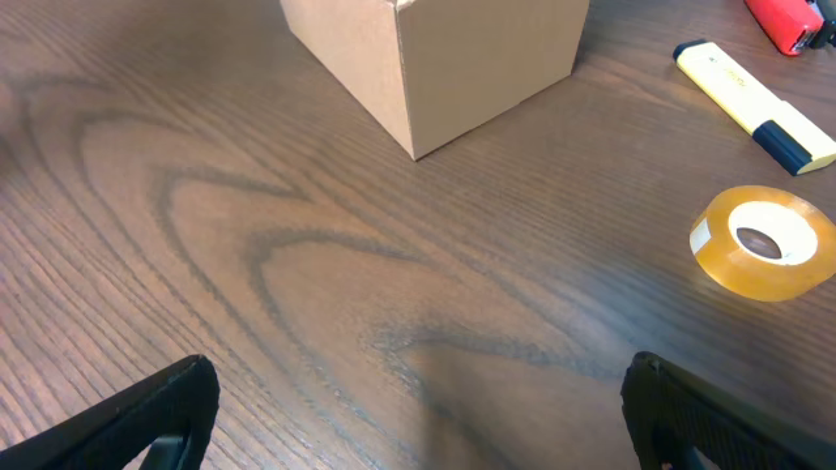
<question>Verify: TCP axis passes within 0.04 metres of the box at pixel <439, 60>. Yes or no?</question>
<answer>No.</answer>
<question>What is the depth gap between the gripper fingertips and the highlighter at pixel <790, 137>, along the approach direction only, in meters?</question>
<answer>0.162 metres.</answer>
<question>Lateral offset direction of the highlighter at pixel <790, 137> relative to the TCP: left or right?</question>
<answer>Right.</answer>
<question>How far forward must the end effector still travel before its fingertips come level with the box, in meters?</question>
<answer>0.163 metres.</answer>
